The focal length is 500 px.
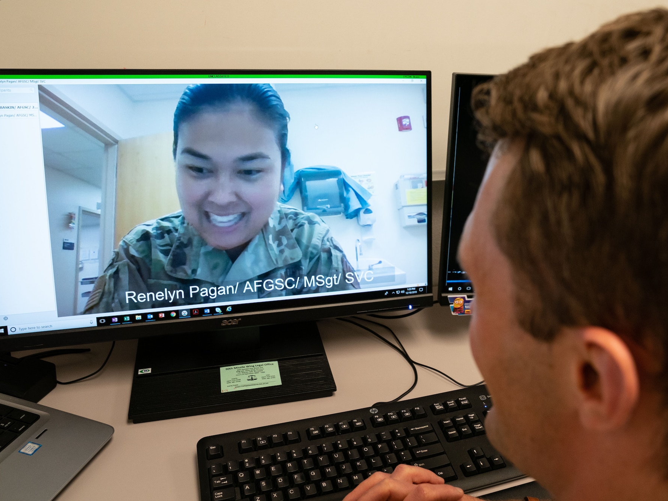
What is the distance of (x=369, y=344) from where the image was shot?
0.98 m

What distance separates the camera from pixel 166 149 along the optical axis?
0.80 metres

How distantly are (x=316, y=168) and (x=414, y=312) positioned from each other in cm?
42

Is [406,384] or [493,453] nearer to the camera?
[493,453]

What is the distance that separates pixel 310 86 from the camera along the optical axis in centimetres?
85

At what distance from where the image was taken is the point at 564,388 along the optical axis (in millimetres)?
381

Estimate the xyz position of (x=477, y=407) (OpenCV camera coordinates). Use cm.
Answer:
(22, 24, 75)

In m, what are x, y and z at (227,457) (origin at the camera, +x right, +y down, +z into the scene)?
(-0.14, 0.27, 0.66)

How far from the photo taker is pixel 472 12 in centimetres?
108

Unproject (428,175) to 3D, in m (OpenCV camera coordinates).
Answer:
(0.18, -0.14, 0.92)

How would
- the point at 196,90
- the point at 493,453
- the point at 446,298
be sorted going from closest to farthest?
the point at 493,453 → the point at 196,90 → the point at 446,298

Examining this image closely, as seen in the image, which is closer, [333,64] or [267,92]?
[267,92]

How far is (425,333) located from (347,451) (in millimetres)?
412

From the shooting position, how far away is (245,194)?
32.5 inches

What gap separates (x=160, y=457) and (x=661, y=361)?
634 mm

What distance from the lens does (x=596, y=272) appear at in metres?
0.33

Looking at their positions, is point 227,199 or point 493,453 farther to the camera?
point 227,199

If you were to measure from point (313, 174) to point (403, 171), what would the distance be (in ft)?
0.56

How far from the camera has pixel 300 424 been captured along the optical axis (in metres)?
0.70

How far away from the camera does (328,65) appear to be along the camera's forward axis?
103 cm

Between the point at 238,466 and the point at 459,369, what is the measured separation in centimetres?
45

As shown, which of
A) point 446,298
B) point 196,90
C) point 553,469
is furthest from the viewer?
point 446,298

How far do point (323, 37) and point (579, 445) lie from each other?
0.89 meters
